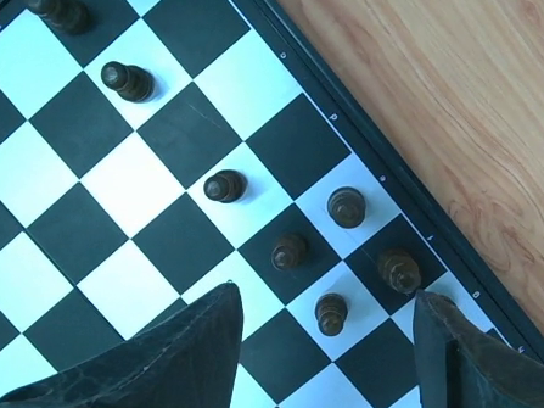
I need to line up with the dark pawn @ (127,79). How far sideways, in cm?
=> For the dark pawn @ (127,79): 8.4 cm to the left.
Quick one: depth of the dark pawn @ (127,79), in cm?
=> Looks like 21.3 cm.
